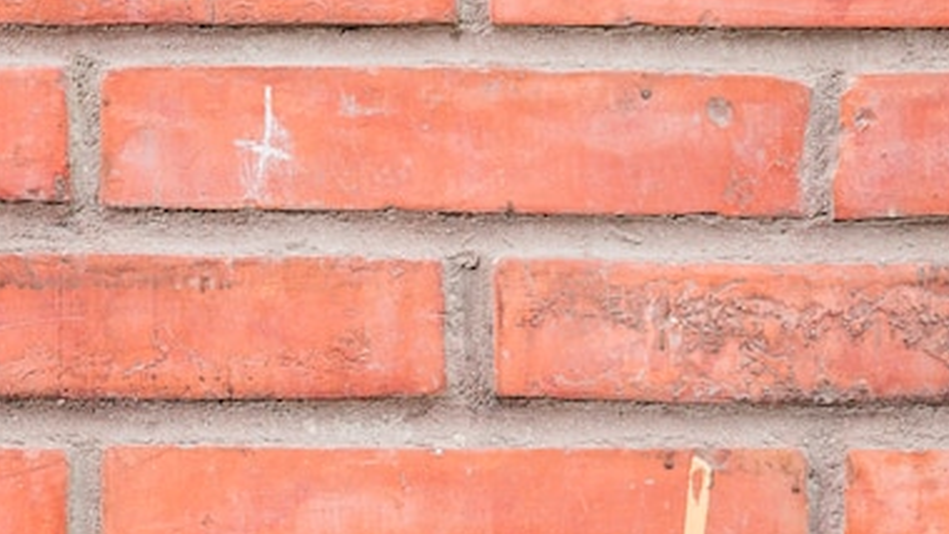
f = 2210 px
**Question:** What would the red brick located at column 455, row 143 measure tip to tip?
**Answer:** Estimated 24.0 cm.

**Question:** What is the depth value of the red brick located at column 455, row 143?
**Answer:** The depth is 76.1 cm.

